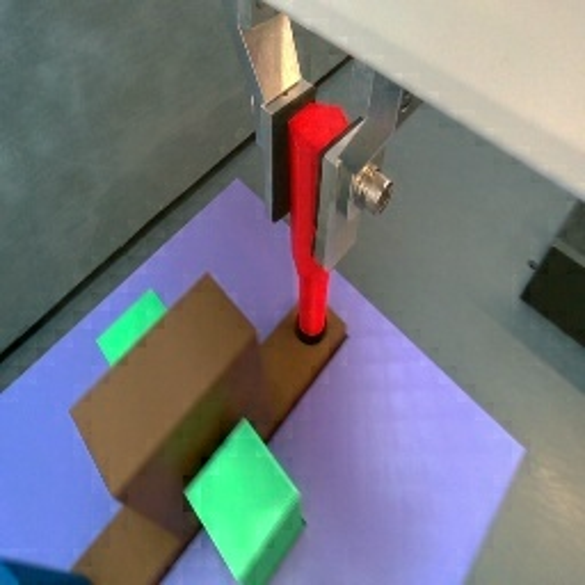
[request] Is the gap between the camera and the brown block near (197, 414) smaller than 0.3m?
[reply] Yes.
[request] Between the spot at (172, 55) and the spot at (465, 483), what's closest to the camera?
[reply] The spot at (465, 483).
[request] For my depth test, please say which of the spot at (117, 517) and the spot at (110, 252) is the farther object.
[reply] The spot at (110, 252).
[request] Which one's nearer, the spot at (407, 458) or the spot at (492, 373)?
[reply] The spot at (407, 458).
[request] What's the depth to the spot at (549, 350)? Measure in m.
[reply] 0.263m.
